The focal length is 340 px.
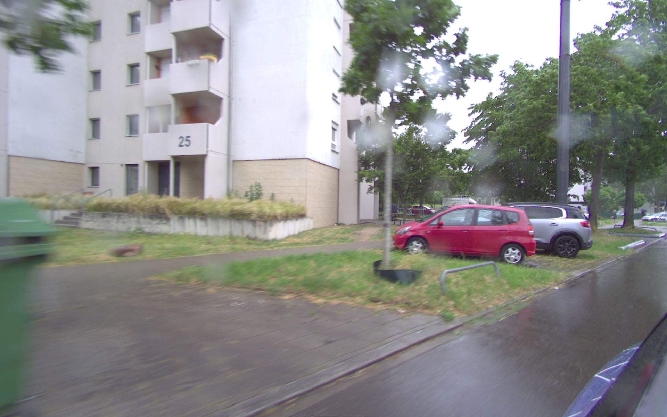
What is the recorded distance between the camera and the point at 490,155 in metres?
29.3

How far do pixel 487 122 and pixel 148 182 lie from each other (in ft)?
76.7

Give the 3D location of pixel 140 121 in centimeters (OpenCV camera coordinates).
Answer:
(-993, -420, 1815)

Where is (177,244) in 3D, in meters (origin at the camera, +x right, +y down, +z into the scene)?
(-3.96, 1.02, 9.03)

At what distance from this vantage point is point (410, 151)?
18269 millimetres

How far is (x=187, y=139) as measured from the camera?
1497 cm

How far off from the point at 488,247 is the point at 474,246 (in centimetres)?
34

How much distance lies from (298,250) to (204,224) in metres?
4.60

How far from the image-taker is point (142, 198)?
14449 mm

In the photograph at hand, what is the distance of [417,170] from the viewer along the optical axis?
17.9 metres

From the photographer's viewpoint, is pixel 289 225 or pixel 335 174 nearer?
pixel 289 225

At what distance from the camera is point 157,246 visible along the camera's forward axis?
9.31 metres

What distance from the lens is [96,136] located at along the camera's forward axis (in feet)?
64.5

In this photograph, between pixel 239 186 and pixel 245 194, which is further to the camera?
pixel 239 186

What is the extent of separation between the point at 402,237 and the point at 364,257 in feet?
6.97

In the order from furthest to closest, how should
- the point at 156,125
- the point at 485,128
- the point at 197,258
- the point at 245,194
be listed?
the point at 485,128 → the point at 156,125 → the point at 245,194 → the point at 197,258

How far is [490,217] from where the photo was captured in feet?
30.3

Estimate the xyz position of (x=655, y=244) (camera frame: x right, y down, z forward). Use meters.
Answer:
(14.92, 1.77, 15.79)

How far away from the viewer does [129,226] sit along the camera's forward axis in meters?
13.5

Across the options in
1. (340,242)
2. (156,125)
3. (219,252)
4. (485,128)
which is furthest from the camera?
(485,128)

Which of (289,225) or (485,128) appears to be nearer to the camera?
(289,225)

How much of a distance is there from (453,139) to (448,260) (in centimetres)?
1067

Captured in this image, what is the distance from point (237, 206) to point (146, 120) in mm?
9191
